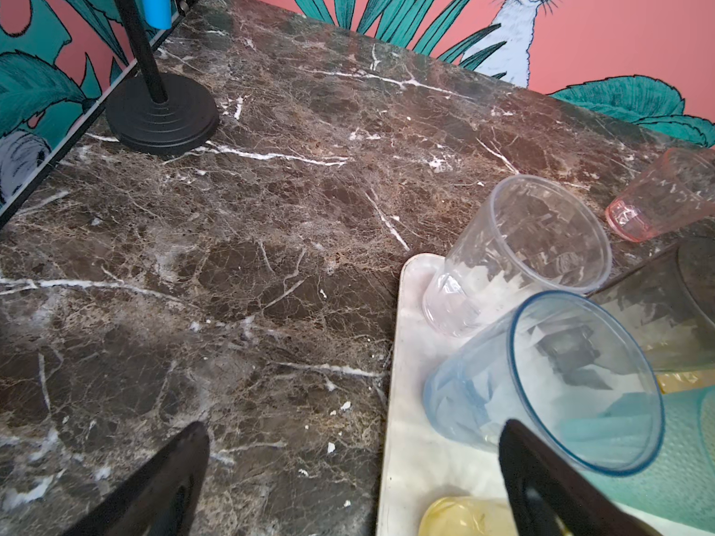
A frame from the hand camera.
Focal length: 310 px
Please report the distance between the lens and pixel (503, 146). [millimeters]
464mm.
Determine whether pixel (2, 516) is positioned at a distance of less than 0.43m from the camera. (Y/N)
Y.
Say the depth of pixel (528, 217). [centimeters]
23.5cm.
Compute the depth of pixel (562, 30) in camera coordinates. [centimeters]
49.1cm.
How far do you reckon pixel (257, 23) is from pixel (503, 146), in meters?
0.418m.
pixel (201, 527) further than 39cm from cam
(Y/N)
N.
